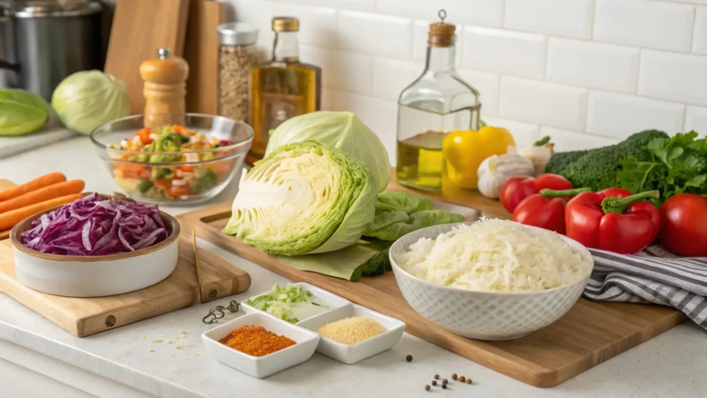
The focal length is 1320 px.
Question: The white bowl of shredded cabbage @ x=490, y=276 — depth in feet? Roughly is fine.
Answer: About 4 feet

Question: What's the distance from my viewpoint to the halved green cabbage @ x=304, y=200 in feet? Roughly is fine.
Answer: About 5 feet

Question: Distance from the glass mixing bowl @ x=174, y=164 to the shredded white cabbage @ x=496, y=258 in feet? Roughly is fine.
Answer: About 2 feet

Question: I want to know how far the shredded white cabbage @ x=496, y=258 is from the camera. Use feet. Roughly is fine.
Answer: About 4 feet

Question: Which is at less depth: the spot at pixel x=693, y=21 or the white bowl with red cabbage @ x=94, y=247?
Answer: The white bowl with red cabbage @ x=94, y=247

Question: In terms of distance from the camera, does the spot at pixel x=92, y=171 exceed the spot at pixel x=293, y=167? (yes/no)
Answer: Yes

